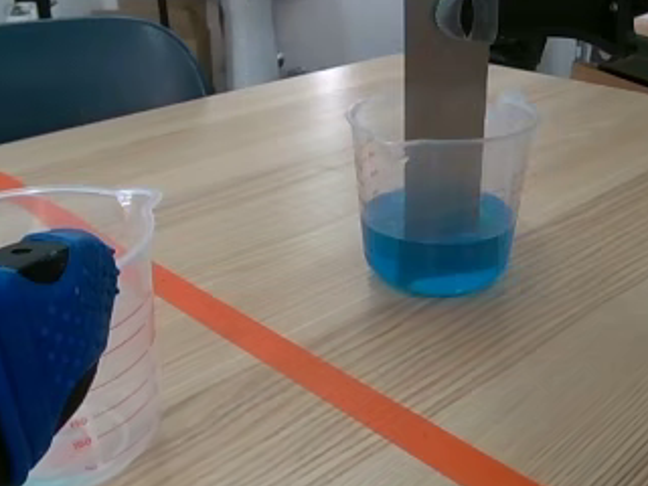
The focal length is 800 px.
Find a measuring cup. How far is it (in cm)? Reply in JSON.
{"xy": [438, 254], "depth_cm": 38.3}
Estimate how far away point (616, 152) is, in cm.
59.1
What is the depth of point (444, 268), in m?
0.386
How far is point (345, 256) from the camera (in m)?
0.438
